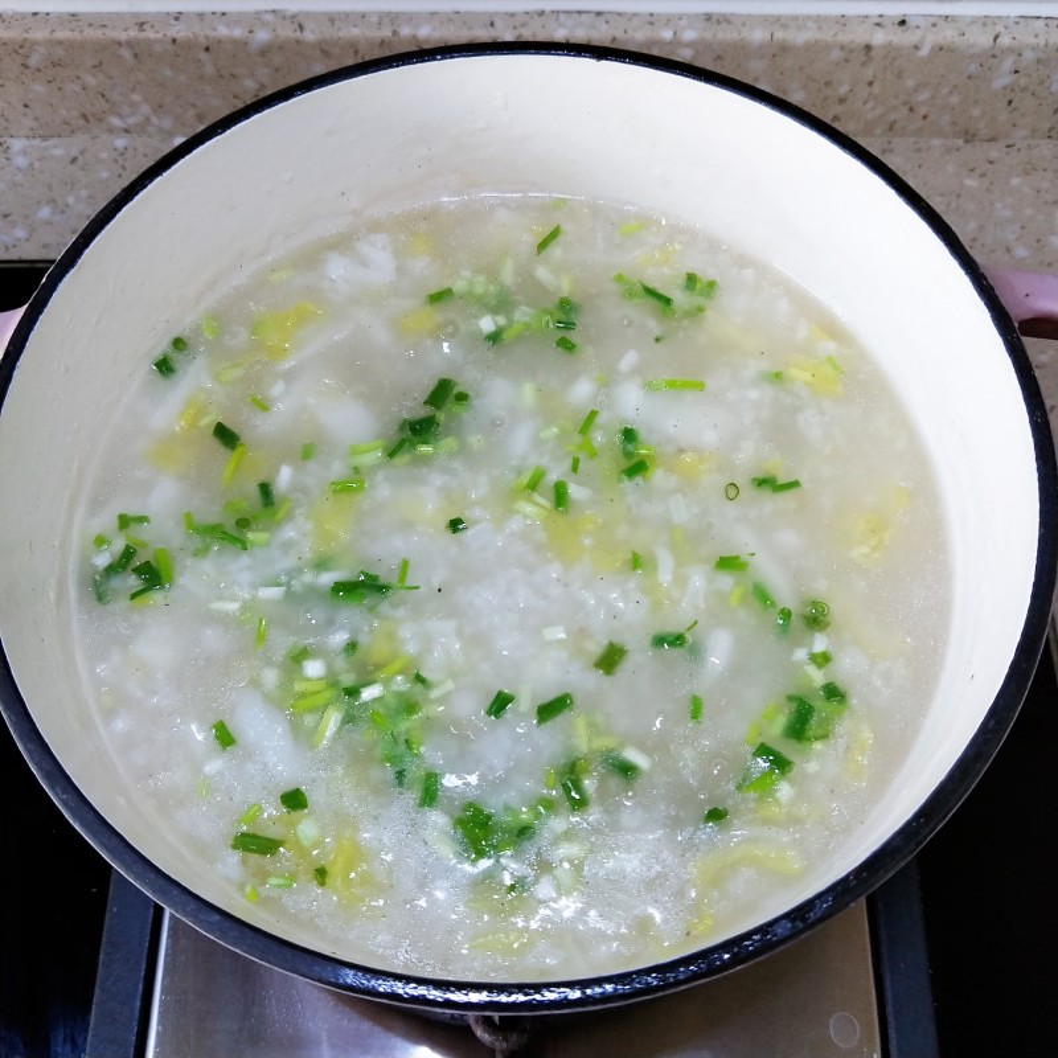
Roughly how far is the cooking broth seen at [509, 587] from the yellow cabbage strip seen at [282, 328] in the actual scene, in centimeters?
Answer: 10.4 centimeters
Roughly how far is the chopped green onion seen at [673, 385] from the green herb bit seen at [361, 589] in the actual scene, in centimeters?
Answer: 10.2 centimeters
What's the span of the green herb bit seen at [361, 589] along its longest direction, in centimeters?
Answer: 1.6 centimeters
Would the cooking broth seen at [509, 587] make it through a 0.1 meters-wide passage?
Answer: No
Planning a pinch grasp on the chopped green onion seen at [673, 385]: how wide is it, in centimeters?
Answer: 0.3 centimeters
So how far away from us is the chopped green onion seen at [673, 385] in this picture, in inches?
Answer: 18.1 inches
